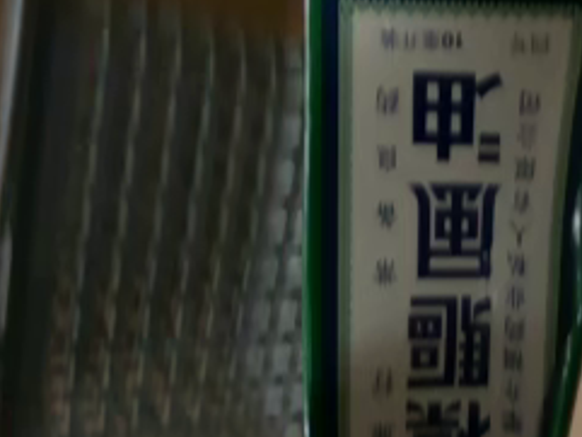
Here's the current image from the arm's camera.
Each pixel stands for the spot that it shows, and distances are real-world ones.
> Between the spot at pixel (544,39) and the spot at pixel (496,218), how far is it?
1.6 cm
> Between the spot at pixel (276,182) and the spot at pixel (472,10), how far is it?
50.9 cm
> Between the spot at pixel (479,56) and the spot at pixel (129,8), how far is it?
47.5 cm
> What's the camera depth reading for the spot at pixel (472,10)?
6.6 cm
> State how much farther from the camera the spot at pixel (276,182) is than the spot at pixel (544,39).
51.0 cm
